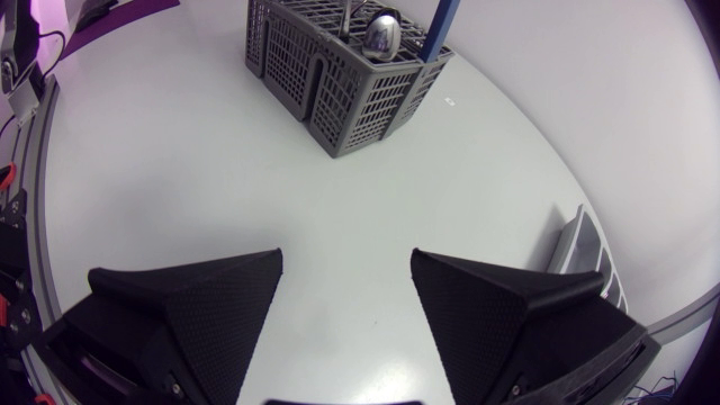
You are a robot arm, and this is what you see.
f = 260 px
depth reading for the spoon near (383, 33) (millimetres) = 165
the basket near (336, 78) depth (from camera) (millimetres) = 204
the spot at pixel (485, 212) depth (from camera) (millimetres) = 297
